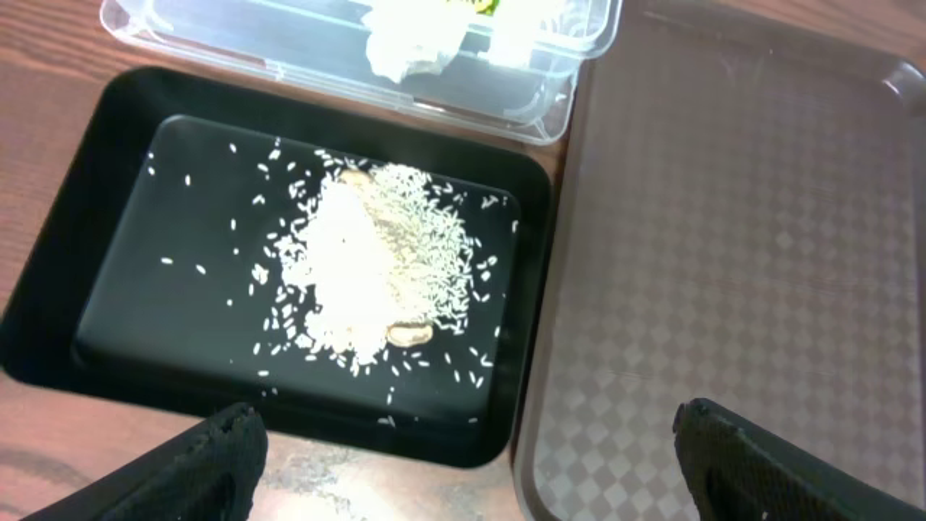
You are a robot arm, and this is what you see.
Is the gap between the fingertips and the shallow black tray at pixel <49, 359> smaller than 22 cm? (yes/no) no
